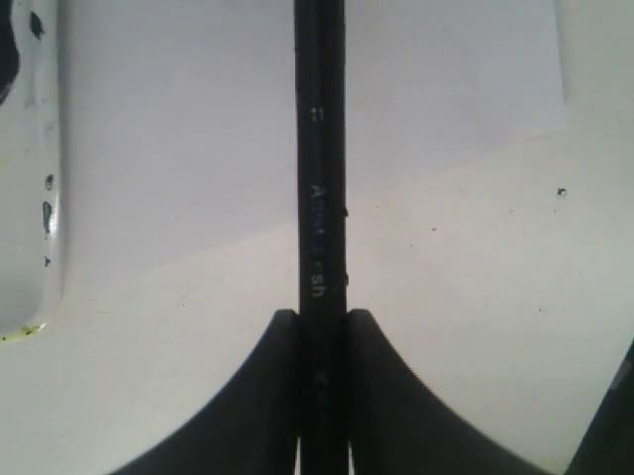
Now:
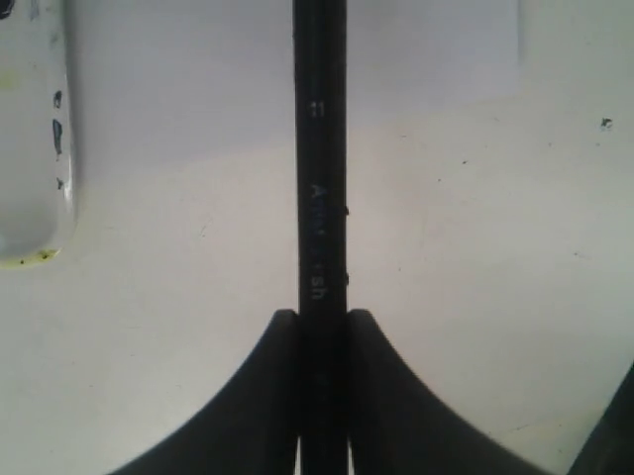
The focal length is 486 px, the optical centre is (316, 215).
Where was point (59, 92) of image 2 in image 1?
[51, 175]
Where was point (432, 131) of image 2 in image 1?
[406, 202]
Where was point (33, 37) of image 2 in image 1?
[26, 124]
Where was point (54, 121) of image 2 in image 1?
[45, 202]
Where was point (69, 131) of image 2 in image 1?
[59, 212]
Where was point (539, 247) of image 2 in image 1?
[507, 305]
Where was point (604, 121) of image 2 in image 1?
[559, 190]
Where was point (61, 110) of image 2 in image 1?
[52, 192]
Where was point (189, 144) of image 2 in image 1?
[177, 219]
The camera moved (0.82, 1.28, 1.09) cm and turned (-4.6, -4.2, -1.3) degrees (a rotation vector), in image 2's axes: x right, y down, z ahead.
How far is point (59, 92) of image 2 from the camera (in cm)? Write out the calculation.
Match in image 1: (51, 175)
Lens distortion: small
With the camera's turn undone = (51, 175) rotated by (4.6, 4.2, 1.3) degrees = (95, 132)
Disparity in y = 132 - 92 = 40 px
Pixels from centre = 132 - 215 = -83 px
Depth = (focal length * move down - pixels from centre * move ahead) / disparity = (486 * 1.28 - (-83) * 1.09) / 40 = (622.08 - (-90.47)) / 40 = 712.55 / 40 = 17.8 cm
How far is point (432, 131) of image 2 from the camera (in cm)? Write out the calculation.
Match in image 1: (406, 202)
Lens distortion: small
With the camera's turn undone = (406, 202) rotated by (4.6, 4.2, 1.3) degrees = (445, 165)
Disparity in y = 165 - 131 = 34 px
Pixels from centre = 165 - 215 = -50 px
Depth = (focal length * move down - pixels from centre * move ahead) / disparity = (486 * 1.28 - (-50) * 1.09) / 34 = (622.08 - (-54.5)) / 34 = 676.58 / 34 = 19.9 cm
